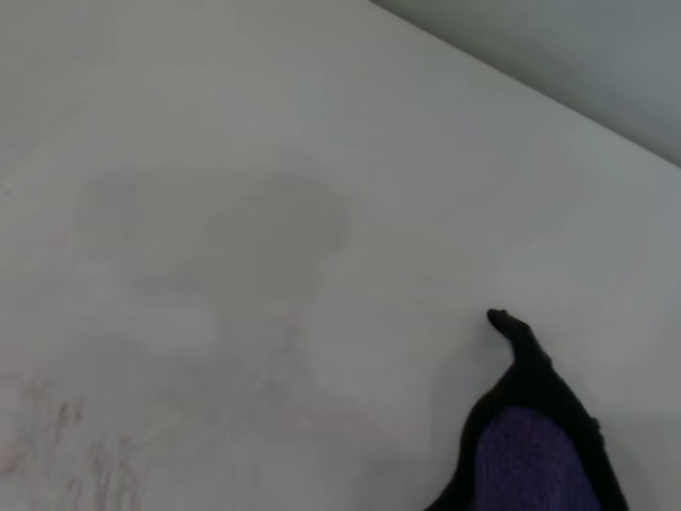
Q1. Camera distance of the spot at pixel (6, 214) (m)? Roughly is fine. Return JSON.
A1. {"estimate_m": 0.28}

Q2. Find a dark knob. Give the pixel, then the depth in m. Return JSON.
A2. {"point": null, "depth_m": null}

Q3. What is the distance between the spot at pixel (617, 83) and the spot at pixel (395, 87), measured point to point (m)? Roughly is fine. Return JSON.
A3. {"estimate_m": 0.11}

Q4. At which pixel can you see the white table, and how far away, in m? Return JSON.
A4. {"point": [267, 160], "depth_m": 0.31}

